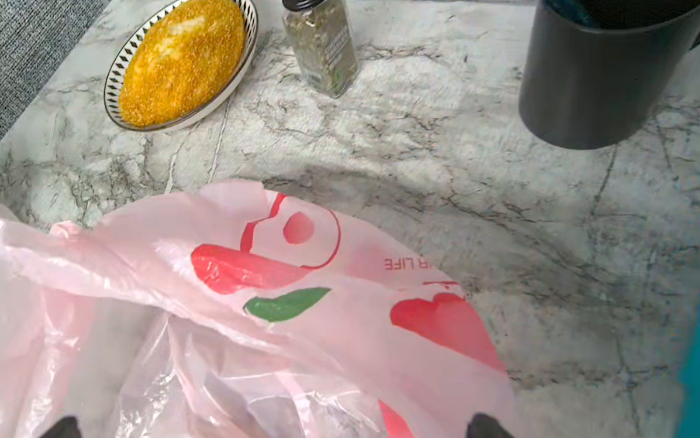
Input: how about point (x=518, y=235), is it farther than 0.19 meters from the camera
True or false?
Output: true
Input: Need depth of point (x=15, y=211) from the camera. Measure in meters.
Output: Approximately 0.441 meters.
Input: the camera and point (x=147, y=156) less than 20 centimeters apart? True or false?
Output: false
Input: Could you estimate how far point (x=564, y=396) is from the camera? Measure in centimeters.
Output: Its depth is about 25.7 centimeters.
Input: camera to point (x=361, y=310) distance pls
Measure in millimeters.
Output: Around 163 millimeters.
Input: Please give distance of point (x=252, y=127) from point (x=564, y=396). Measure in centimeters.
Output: It comes to 33.5 centimeters.
